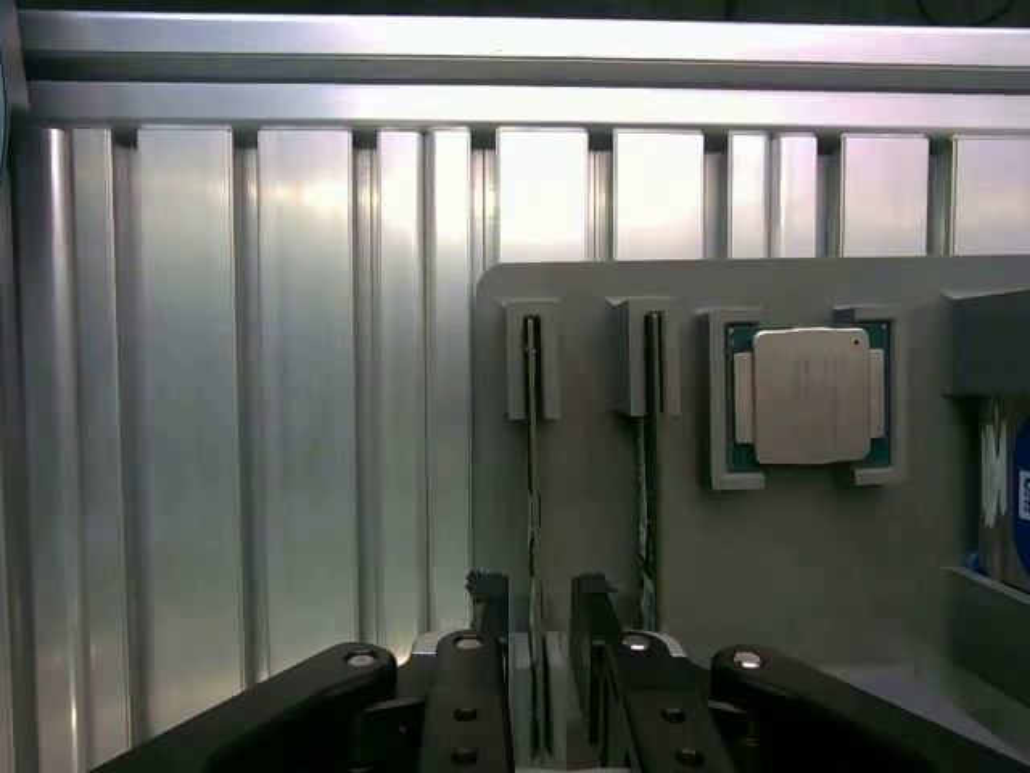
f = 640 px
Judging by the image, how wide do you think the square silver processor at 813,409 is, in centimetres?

4 centimetres

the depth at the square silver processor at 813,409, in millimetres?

199 millimetres

